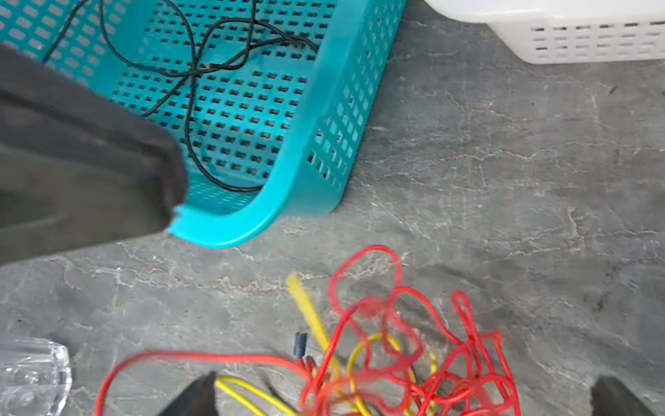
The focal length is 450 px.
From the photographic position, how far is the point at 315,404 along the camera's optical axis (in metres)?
0.27

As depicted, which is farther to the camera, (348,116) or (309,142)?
(348,116)

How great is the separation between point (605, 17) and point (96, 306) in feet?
1.24

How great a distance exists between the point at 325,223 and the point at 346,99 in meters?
0.08

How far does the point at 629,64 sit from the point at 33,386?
428mm

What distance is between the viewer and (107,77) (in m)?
0.44

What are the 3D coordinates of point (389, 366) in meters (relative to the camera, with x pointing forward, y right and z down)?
(0.257, 0.034, 0.080)

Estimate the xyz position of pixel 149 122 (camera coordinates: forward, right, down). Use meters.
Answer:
(0.080, -0.030, -0.014)

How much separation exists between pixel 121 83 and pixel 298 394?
31.4cm

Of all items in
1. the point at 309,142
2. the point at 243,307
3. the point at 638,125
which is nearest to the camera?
the point at 309,142

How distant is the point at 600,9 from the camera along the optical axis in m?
0.14

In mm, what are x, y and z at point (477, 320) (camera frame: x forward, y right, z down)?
(242, 79, 56)

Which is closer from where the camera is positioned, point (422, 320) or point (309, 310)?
point (422, 320)

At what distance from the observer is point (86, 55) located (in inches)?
16.95

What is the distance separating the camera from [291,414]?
11.03 inches

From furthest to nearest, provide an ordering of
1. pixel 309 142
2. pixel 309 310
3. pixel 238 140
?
pixel 238 140
pixel 309 310
pixel 309 142

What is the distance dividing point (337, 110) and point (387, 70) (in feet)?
0.28

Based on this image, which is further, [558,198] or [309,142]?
[558,198]

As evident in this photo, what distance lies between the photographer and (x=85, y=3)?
42.3 cm

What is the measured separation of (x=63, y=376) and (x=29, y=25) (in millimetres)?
261

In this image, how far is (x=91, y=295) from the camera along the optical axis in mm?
382

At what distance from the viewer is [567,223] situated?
23.0 cm

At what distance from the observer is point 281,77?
347 mm
